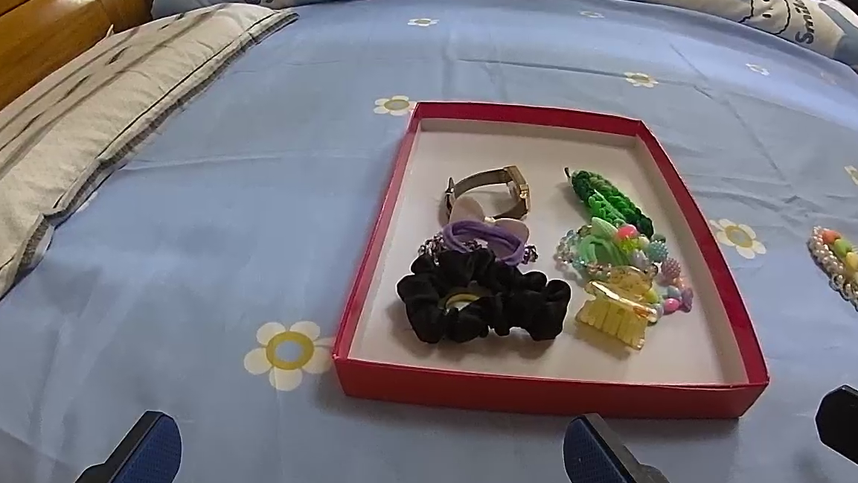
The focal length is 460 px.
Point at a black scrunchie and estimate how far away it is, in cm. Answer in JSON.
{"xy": [511, 298], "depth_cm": 21.6}
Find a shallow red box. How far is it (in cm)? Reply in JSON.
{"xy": [701, 365], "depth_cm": 19.8}
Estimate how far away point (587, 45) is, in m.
0.538
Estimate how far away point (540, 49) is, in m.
0.530
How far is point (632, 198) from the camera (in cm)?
30.6
